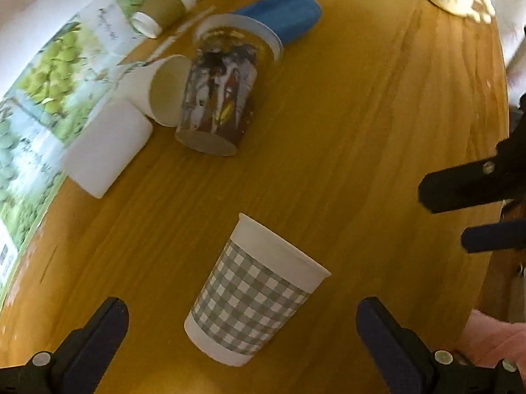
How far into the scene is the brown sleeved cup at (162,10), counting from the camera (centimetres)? Looks like 29.4 centimetres.
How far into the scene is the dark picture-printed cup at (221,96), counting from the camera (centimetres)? Looks like 19.7 centimetres.
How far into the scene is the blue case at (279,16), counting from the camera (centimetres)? Looks like 23.4 centimetres.
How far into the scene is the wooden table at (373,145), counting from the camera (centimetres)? Looks like 22.6 centimetres.
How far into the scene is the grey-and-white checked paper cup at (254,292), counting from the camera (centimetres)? Looks like 14.9 centimetres.
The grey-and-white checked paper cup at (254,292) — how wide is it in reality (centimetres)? My estimate is 5.6 centimetres.
